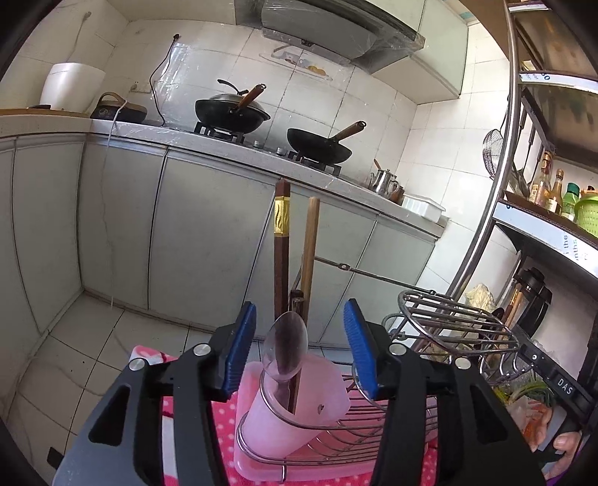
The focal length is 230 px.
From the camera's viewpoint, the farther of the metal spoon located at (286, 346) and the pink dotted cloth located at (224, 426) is the pink dotted cloth.
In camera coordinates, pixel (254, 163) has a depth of 67.0 cm.
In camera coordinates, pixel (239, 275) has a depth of 81.7 cm.
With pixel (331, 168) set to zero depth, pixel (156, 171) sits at -40.0 cm.
